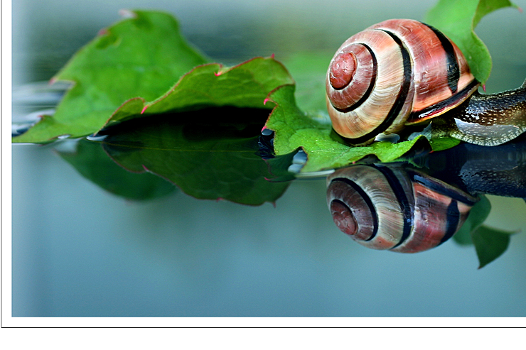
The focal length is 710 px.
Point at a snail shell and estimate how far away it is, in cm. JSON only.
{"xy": [394, 79], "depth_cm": 9.7}
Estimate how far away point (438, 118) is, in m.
0.101
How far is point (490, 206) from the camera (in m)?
0.079
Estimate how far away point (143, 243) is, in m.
0.077
